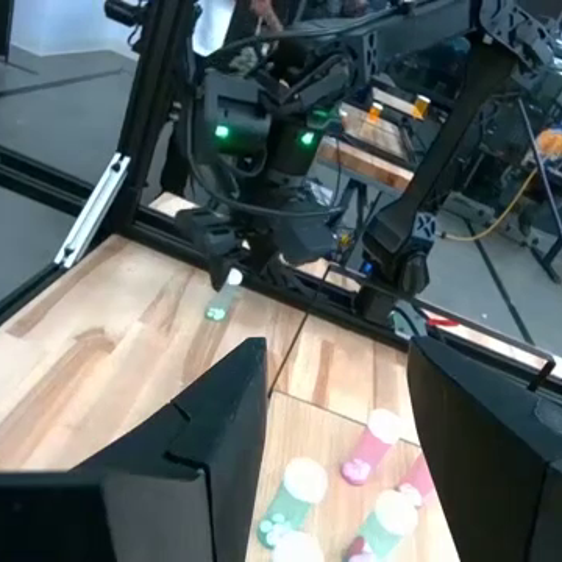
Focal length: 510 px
Is the width of the white cap at column 306, row 478 too great for fingers that open to 1 cm? Return a boolean.
True
To get the pink bottle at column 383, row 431 to the horizontal middle of the wrist-camera image, which way does it need to be moved sideways?
Left.
